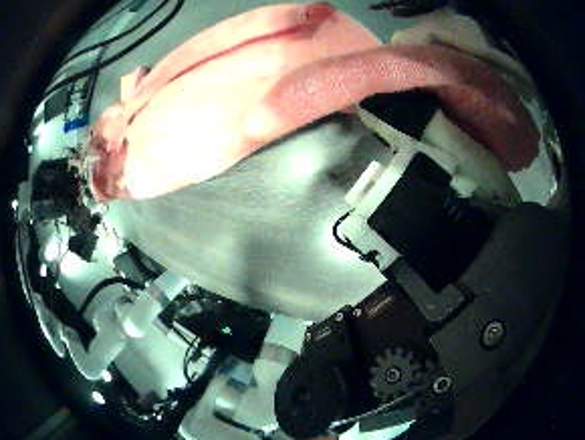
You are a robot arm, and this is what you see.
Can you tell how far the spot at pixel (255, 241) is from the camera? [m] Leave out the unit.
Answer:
0.207
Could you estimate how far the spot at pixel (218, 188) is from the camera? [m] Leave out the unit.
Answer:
0.186
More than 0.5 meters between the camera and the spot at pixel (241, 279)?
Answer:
No.
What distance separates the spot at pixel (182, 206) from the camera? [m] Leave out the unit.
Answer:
0.222
